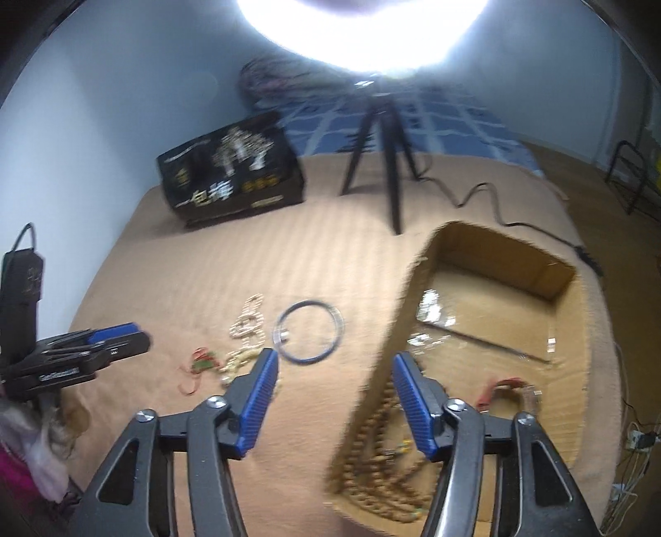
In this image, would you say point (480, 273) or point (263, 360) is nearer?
point (263, 360)

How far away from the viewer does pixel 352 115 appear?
0.65 metres

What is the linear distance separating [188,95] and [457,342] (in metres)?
1.01

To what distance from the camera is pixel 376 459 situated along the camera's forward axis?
0.16m

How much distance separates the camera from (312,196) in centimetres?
39.7

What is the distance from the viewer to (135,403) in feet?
0.77

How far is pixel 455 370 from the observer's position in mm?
203

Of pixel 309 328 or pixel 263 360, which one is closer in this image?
pixel 263 360

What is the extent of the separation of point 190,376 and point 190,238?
10.08 inches

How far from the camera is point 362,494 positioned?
0.14 meters

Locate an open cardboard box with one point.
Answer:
(557,281)

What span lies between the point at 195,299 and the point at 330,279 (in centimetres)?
19.0

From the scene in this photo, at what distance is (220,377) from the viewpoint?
24.5 centimetres

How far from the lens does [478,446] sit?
0.05 meters

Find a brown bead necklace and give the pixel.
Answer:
(380, 462)

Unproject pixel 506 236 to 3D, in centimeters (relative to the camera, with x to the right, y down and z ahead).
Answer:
(16.9, -5.0, 20.3)

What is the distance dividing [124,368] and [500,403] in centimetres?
46.9

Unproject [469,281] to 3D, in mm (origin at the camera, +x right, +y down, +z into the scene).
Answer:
(149, -6, 249)

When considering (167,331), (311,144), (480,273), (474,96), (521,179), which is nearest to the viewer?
(480,273)
